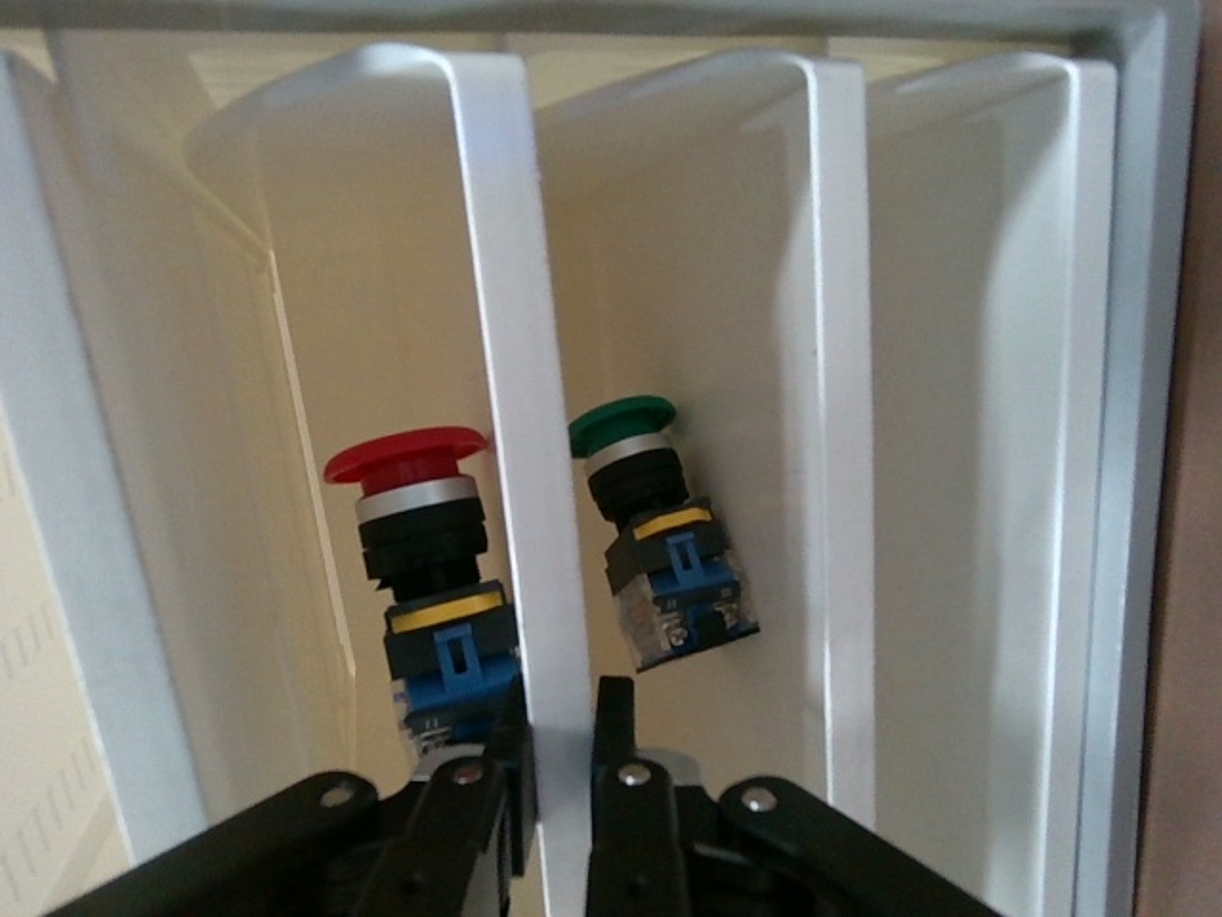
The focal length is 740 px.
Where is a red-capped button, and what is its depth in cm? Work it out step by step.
Location: (413, 457)
Opposite edges: (400, 434), (412, 484)
Size in the image = sqrt((412 - 400)^2 + (484 - 434)^2) = 51 px
True size: about 1.3 cm
Depth = focal length * true size / size in the image = 740 * 1.3 / 51 = 18.9 cm
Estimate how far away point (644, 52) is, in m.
0.138
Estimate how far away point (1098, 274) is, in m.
0.168
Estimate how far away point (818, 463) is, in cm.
15.6
